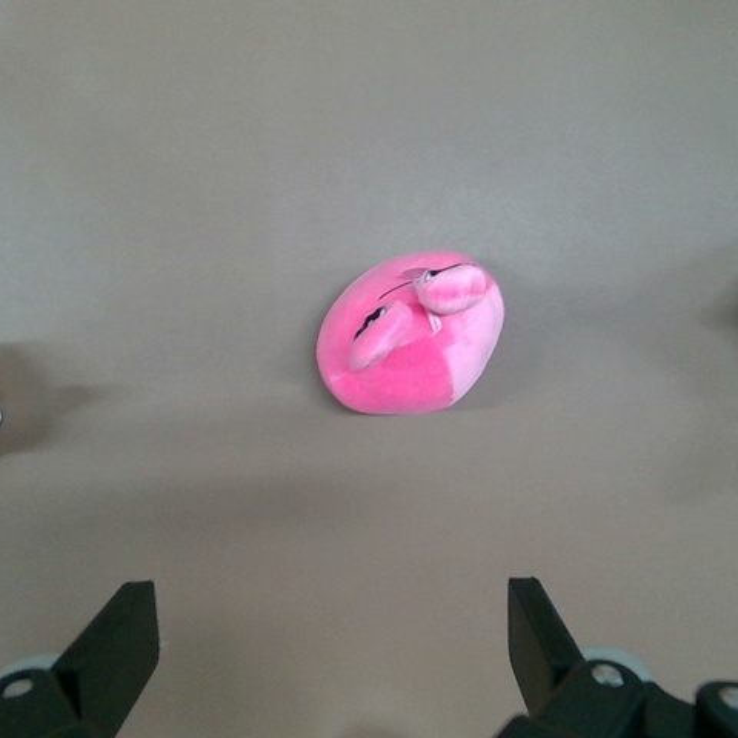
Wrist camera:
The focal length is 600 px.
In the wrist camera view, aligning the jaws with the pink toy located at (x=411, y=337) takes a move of 0.046 m right and 0.049 m up.
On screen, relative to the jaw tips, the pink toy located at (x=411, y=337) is higher.
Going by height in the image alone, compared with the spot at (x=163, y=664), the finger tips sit higher.
